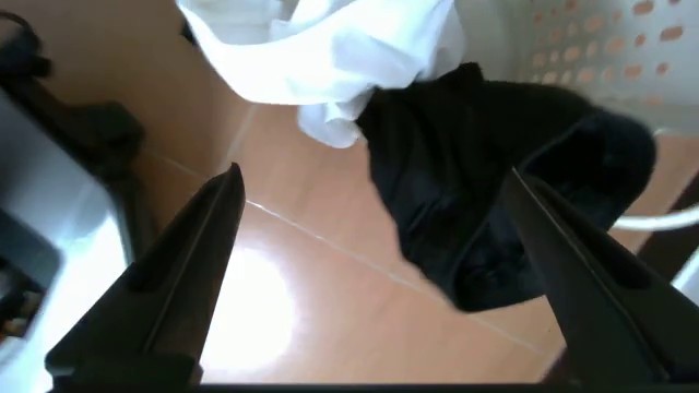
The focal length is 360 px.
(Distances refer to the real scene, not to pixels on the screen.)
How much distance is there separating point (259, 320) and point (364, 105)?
545 millimetres

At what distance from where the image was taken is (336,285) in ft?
2.350

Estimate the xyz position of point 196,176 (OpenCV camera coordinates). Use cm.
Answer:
(-27.9, -3.8, 64.8)

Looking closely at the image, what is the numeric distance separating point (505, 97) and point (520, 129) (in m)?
0.059

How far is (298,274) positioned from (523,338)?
0.516m

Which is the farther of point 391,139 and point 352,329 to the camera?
point 352,329

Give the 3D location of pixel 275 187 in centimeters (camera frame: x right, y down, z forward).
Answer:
(-13.5, -1.8, 66.5)

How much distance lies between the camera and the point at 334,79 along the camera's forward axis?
28.9 centimetres

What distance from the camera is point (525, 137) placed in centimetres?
30.4

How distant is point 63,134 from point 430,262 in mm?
415

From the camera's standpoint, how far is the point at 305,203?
675 millimetres

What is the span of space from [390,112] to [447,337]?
1.952ft

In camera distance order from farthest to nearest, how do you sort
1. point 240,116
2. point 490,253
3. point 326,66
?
1. point 240,116
2. point 490,253
3. point 326,66

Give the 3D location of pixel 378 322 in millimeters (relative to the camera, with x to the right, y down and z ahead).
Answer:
(63, 263, 740)

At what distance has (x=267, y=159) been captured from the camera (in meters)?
0.652

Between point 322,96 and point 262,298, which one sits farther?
point 262,298

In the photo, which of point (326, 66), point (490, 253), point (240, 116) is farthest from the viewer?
point (240, 116)

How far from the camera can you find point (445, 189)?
0.315 meters

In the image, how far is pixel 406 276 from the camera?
2.375 feet

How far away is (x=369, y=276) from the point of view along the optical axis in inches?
28.28

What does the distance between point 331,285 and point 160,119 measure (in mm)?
444

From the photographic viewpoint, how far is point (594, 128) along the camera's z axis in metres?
0.291
